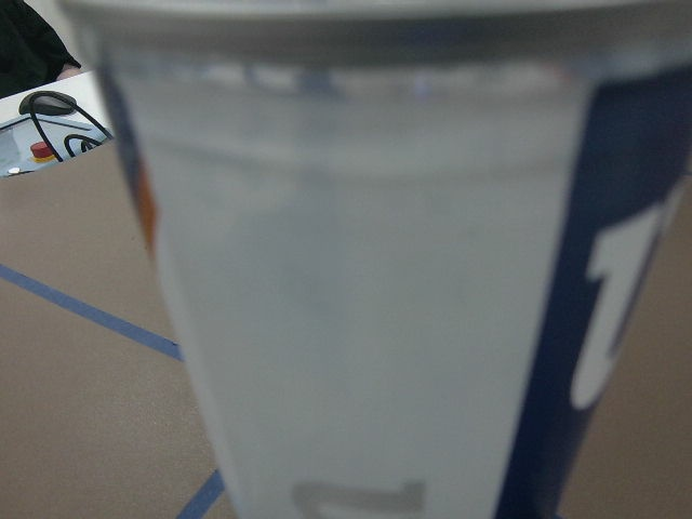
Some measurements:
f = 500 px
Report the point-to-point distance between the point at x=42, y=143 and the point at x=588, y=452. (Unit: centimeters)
Roughly 79.6 cm.
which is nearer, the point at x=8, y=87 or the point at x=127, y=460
The point at x=127, y=460.
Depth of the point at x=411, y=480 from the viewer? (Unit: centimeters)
Roughly 15.1 cm.
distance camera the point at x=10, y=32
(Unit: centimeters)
Roughly 132.5 cm.
